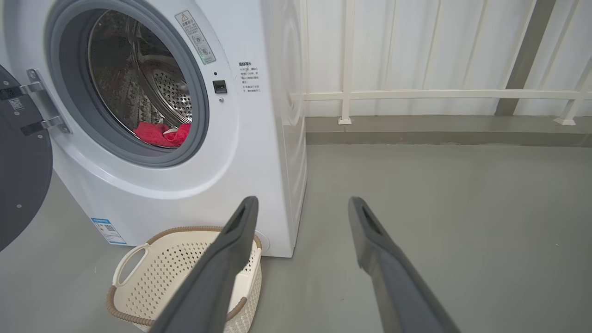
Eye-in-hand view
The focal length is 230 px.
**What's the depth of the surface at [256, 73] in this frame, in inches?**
I'd estimate 15 inches.

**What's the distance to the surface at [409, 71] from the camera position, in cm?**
It's 121 centimeters away.

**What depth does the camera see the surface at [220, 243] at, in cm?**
Roughly 8 centimeters from the viewpoint.

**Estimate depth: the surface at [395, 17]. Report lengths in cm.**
The depth is 106 centimeters.

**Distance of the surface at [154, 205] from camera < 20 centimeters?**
No

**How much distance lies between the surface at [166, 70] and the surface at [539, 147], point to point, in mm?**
The distance is about 1718 millimeters.

